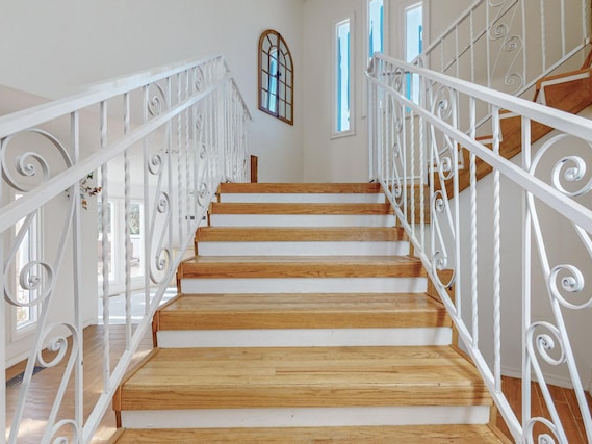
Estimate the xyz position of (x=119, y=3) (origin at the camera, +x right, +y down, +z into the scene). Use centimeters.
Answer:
(-137, -169, 277)

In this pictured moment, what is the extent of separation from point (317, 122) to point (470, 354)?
14.4ft

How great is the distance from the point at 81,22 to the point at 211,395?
271 centimetres

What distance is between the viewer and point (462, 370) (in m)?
1.15

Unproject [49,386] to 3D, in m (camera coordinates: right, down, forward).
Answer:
(-1.98, 1.32, 2.88)

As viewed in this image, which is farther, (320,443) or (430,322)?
(430,322)

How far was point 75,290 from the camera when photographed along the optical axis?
927mm

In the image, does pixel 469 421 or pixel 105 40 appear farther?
pixel 105 40

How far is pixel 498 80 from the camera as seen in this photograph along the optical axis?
351 cm

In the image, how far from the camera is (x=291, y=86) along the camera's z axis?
5.04 metres

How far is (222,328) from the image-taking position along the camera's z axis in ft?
4.46

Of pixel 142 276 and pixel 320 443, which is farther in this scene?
pixel 142 276

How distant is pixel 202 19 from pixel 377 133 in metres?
2.31

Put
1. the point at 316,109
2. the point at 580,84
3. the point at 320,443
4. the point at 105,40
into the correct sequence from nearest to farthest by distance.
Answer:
the point at 320,443 → the point at 580,84 → the point at 105,40 → the point at 316,109

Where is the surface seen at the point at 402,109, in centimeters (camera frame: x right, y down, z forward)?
(55, -58, 183)

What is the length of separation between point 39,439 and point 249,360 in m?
1.87

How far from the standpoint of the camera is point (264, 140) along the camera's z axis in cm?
449

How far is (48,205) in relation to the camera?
3.86 meters

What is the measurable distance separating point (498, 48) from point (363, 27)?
1.76m

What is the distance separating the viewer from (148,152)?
1.24 meters

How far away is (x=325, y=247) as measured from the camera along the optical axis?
74.8 inches

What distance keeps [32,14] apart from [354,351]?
2748mm

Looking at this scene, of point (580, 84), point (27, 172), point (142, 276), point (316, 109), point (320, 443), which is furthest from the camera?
point (142, 276)
